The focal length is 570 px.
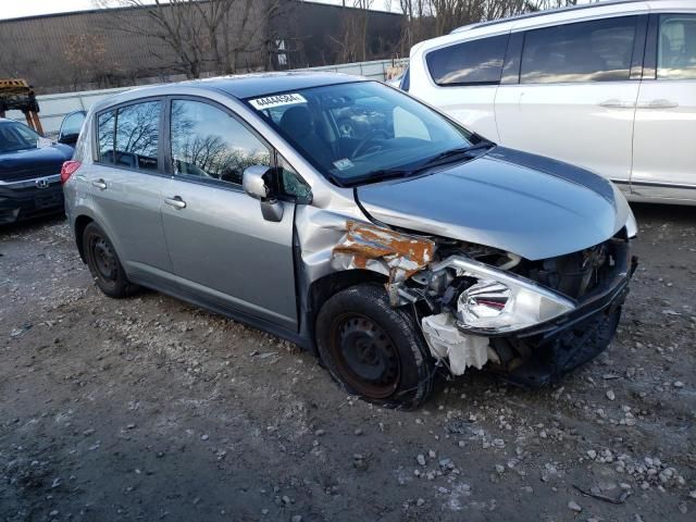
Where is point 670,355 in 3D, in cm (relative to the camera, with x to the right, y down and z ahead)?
(183, 54, 325)

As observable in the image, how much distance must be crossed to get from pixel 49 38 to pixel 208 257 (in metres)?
40.9

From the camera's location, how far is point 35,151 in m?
8.46

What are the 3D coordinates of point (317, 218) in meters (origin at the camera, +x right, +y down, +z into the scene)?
(-0.16, -0.22, 2.99)

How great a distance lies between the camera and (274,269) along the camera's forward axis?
3244 millimetres

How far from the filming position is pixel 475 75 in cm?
585

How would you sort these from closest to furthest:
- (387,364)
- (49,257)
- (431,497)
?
(431,497)
(387,364)
(49,257)

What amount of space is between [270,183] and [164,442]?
1.49m

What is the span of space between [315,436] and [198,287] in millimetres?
1462

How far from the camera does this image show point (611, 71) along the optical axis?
5.02 metres

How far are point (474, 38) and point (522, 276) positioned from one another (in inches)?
159

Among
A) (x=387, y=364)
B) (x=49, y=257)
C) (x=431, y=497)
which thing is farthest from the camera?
(x=49, y=257)

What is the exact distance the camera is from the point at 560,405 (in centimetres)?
292

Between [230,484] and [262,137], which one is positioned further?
[262,137]

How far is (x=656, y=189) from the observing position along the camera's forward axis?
4930 mm

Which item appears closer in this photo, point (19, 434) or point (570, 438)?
point (570, 438)

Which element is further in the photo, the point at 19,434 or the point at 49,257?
the point at 49,257

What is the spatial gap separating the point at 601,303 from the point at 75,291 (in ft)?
15.3

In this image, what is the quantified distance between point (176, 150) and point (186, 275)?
85 cm

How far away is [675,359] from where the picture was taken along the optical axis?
3.20 metres

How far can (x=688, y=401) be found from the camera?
2.84 m

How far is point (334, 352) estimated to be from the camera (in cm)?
314

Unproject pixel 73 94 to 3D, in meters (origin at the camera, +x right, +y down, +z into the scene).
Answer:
(-10.88, -6.61, 22.64)
